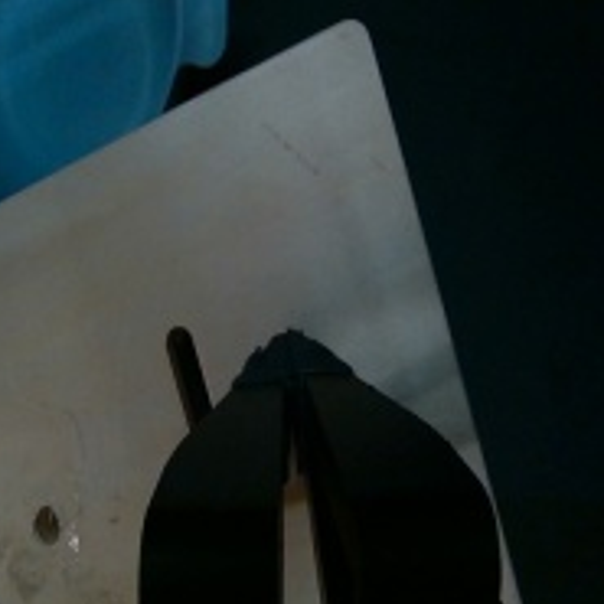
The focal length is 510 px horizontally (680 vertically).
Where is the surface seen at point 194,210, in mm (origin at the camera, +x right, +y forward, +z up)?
(-29, 138, 19)

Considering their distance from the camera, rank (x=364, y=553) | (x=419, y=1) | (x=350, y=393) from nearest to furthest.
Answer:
(x=364, y=553), (x=350, y=393), (x=419, y=1)

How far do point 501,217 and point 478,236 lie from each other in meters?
0.016

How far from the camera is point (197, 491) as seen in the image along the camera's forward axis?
7.7cm

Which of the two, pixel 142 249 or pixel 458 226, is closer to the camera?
pixel 142 249

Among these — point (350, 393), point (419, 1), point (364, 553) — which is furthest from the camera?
point (419, 1)

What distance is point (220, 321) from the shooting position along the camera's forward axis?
139mm

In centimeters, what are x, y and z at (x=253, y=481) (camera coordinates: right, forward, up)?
(-0.8, 8.0, -2.1)

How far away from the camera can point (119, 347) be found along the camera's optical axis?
0.450 ft

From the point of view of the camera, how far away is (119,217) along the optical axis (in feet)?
0.448

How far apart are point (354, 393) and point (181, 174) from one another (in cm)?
6.6

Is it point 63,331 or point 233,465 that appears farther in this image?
point 63,331

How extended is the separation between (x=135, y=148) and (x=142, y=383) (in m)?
0.048

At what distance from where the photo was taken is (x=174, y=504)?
74 mm

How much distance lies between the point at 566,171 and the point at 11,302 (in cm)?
30.6

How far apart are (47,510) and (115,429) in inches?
1.05

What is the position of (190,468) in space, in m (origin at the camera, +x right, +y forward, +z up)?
(-0.018, 0.083, -0.021)

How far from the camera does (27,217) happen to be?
0.443 feet

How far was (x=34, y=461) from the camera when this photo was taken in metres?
0.136

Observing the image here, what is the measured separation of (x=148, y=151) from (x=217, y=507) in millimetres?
88

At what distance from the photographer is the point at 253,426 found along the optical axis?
0.316 ft

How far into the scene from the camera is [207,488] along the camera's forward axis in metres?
0.078

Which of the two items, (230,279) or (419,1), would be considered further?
(419,1)
